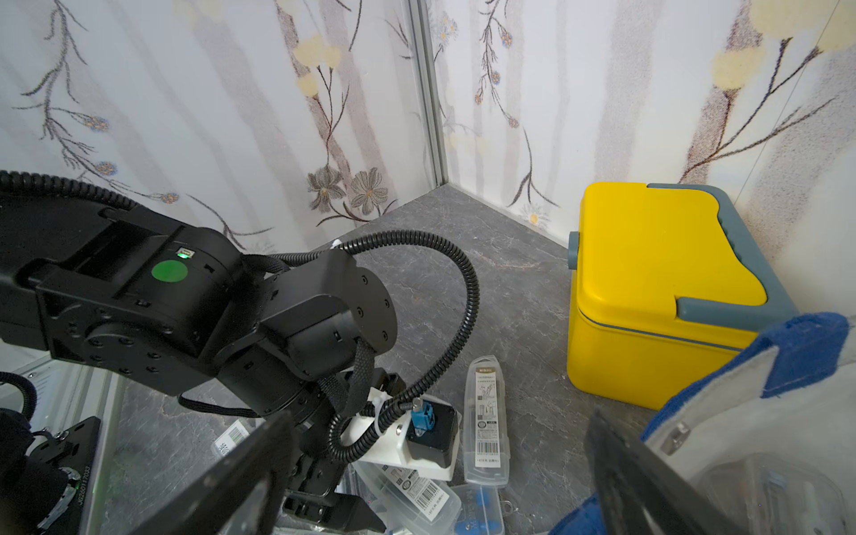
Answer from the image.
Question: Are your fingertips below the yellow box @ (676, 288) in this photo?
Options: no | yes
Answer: yes

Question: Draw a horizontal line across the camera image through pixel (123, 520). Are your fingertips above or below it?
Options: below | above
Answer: above

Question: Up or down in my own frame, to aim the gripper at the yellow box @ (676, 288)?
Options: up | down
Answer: down

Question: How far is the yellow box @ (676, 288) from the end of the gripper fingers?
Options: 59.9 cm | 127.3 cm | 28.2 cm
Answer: 28.2 cm

